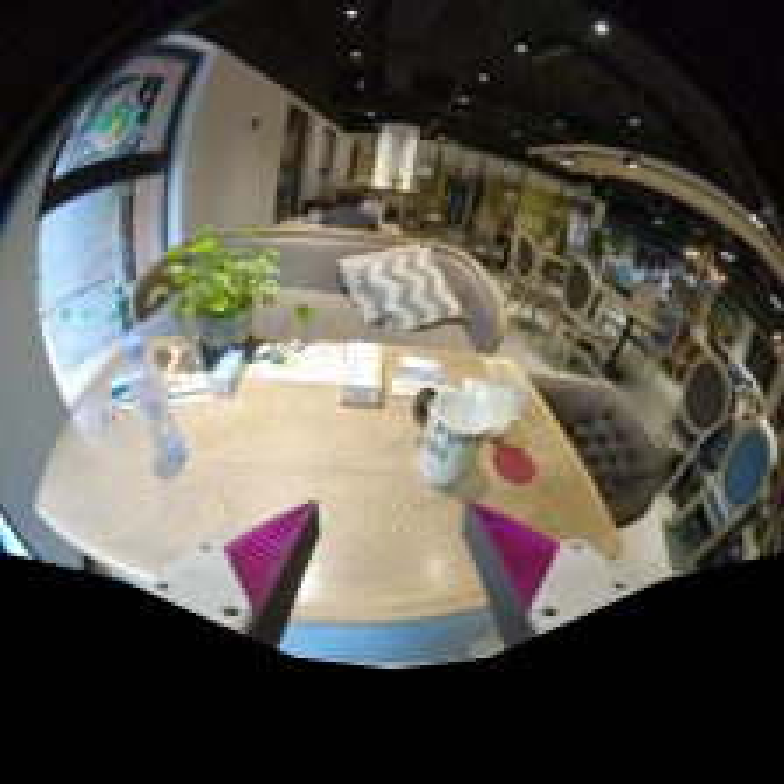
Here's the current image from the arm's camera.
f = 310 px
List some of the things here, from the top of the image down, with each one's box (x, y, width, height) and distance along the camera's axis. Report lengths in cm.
1. gray sofa: [130, 228, 378, 126], 141.3 cm
2. green potted plant: [147, 228, 165, 132], 51.2 cm
3. gray zigzag pillow: [360, 248, 106, 84], 133.9 cm
4. clear plastic bottle: [126, 336, 63, 126], 31.7 cm
5. small cardboard box: [340, 343, 42, 63], 56.2 cm
6. small cardboard box: [210, 350, 35, 49], 53.0 cm
7. brown tufted armchair: [528, 374, 134, 154], 77.7 cm
8. white mug: [413, 388, 81, 98], 47.6 cm
9. red round coaster: [494, 448, 42, 35], 52.9 cm

